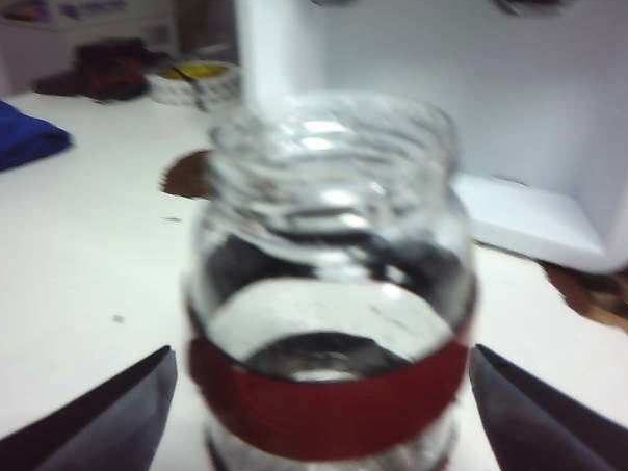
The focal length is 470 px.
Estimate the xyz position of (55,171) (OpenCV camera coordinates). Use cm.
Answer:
(-21.8, -5.4, 40.0)

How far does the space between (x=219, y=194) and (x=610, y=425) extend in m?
0.31

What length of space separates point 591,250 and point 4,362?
0.29 m

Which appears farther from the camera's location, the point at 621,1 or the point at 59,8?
the point at 59,8

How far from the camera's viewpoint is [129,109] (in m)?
0.55

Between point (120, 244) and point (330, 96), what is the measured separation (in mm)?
179

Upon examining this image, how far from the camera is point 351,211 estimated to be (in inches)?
12.52

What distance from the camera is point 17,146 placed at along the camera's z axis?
403mm

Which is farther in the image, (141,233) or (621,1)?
(141,233)

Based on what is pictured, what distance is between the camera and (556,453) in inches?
2.62

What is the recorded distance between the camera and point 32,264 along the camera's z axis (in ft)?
0.93

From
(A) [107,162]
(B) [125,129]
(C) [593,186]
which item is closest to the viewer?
(C) [593,186]

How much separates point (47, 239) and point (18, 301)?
0.205 ft

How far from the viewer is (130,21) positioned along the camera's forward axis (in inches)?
72.81

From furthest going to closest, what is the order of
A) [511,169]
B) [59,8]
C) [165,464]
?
1. [59,8]
2. [511,169]
3. [165,464]

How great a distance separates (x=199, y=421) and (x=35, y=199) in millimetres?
254

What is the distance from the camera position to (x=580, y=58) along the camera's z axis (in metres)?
0.25

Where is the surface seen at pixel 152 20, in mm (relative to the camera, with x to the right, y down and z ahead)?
(-665, -885, 1950)

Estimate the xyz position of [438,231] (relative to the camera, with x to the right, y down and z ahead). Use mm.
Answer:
(78, -3, 296)

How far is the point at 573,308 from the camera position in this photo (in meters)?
0.24

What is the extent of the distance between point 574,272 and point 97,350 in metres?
0.25

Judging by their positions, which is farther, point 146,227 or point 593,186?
point 146,227

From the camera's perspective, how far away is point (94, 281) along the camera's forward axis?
0.27m
